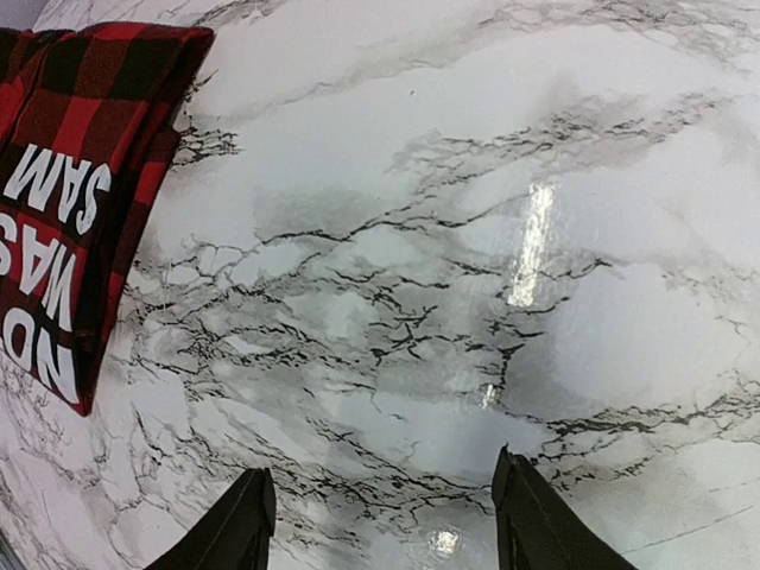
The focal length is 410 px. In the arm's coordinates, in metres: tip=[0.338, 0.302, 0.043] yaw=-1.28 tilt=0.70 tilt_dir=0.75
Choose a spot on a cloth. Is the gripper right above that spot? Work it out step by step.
Cloth: at (90, 95)
Where the gripper would land: (409, 457)
Offset right in the picture ≈ -0.160 m
Offset up in the picture ≈ 0.166 m
Picture right, in the arm's axes = (cos(yaw), sin(yaw)) = (cos(-1.28), sin(-1.28)) = (0.287, -0.958)
Picture up, in the arm's axes = (-sin(yaw), cos(yaw)) = (0.958, 0.287)
Move = offset right × picture right + offset up × picture up = -0.160 × (0.287, -0.958) + 0.166 × (0.958, 0.287) = (0.113, 0.201) m
Goal = tip + move = (0.338, 0.302) + (0.113, 0.201) = (0.451, 0.503) m
Length of the move = √(0.113² + 0.201²) = 0.231 m
Lined up (within 0.02 m)? 0.231 ≥ 0.02, so no
